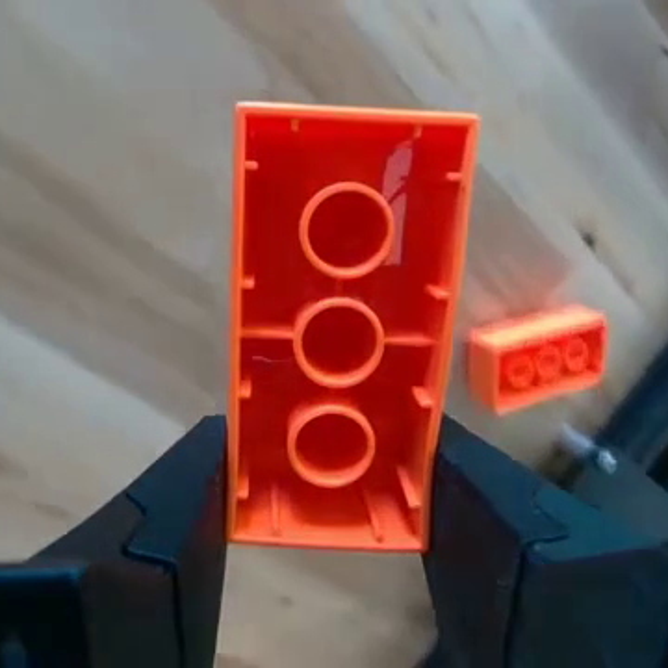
> Planning a pinch grasp: is the orange block @ column 535, row 353 narrower than the 2cm finger gap? Reply YES or NO.
NO.
> What is the true length of the orange block @ column 535, row 353, not its size in pixels?
6.9cm.
